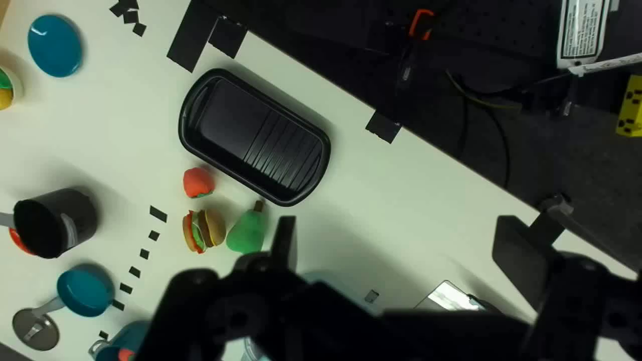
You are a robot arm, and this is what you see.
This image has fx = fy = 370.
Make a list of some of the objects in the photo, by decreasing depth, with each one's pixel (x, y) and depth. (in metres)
blue toy pan: [87, 291], 0.801 m
white bowl: [17, 88], 0.664 m
toy hamburger: [203, 230], 0.658 m
black cup: [49, 224], 0.655 m
red toy tomato: [197, 182], 0.647 m
black rectangular tray: [233, 127], 0.646 m
blue plate: [54, 45], 0.642 m
green toy pear: [247, 236], 0.642 m

